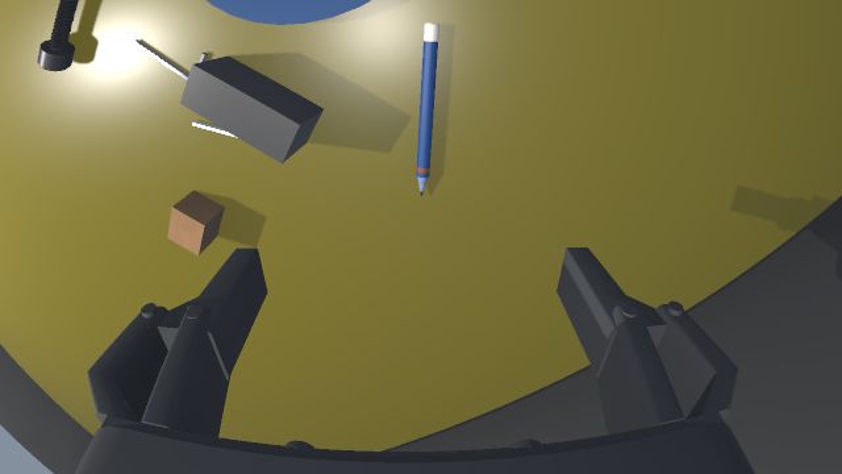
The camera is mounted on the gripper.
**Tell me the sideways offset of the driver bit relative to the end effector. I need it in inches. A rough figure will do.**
6 inches to the left, more or less.

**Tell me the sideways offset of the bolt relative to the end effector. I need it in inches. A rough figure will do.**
13 inches to the left, more or less.

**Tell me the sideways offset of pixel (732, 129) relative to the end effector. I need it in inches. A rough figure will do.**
10 inches to the right, more or less.

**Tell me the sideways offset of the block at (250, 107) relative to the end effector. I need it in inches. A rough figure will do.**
4 inches to the left, more or less.

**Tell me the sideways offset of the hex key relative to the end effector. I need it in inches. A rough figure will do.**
8 inches to the left, more or less.

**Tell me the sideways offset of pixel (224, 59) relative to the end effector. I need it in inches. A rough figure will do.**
5 inches to the left, more or less.

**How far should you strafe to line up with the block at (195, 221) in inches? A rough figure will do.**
Looks like 7 inches to the left.

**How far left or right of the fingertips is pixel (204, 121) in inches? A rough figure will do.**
Close to 7 inches to the left.

